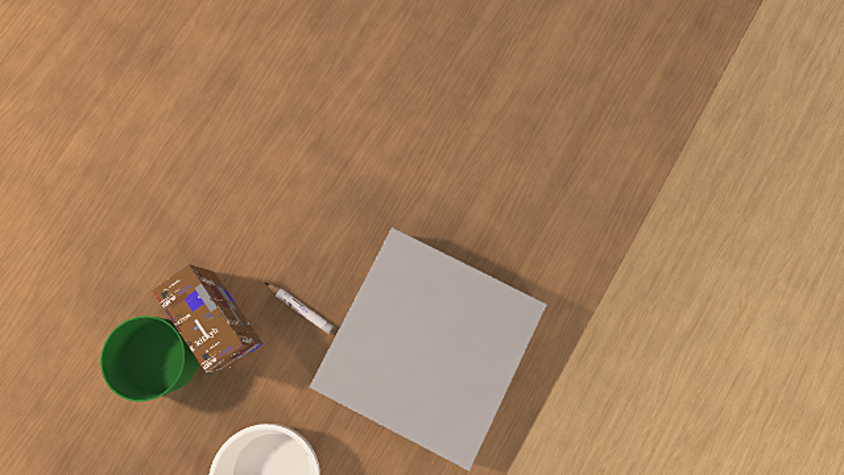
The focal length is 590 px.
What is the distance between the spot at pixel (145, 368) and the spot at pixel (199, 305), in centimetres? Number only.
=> 12
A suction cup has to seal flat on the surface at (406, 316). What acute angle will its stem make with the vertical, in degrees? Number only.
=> 0
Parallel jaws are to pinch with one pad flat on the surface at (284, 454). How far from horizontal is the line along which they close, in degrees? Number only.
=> 90
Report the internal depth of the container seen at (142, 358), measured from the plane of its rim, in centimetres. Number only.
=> 4
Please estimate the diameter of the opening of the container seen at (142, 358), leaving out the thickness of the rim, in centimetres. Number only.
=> 8
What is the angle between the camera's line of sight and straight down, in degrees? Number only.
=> 9
